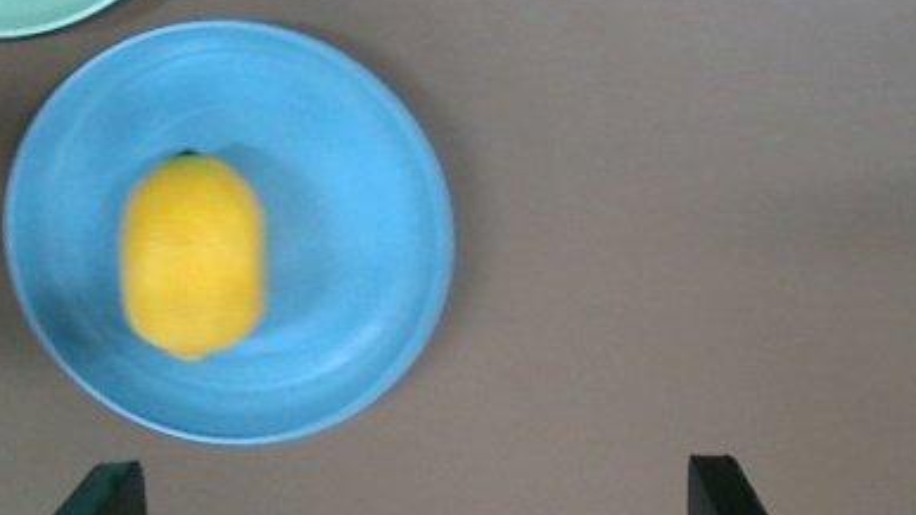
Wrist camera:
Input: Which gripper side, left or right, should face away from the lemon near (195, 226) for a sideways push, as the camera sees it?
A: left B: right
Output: B: right
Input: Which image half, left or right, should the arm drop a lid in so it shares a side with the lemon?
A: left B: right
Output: A: left
